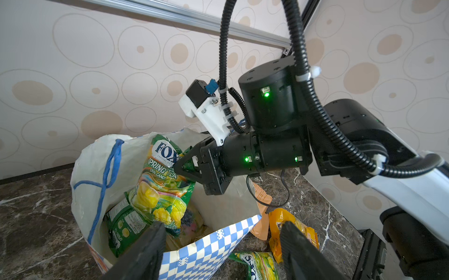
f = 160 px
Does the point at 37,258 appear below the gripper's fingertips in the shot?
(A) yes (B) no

A

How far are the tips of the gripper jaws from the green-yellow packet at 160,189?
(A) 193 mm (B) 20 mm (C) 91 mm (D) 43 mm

A

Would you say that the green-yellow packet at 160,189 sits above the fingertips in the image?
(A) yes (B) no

A

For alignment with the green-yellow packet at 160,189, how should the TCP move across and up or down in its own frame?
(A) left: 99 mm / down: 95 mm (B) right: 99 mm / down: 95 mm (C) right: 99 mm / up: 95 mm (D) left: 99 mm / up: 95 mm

A

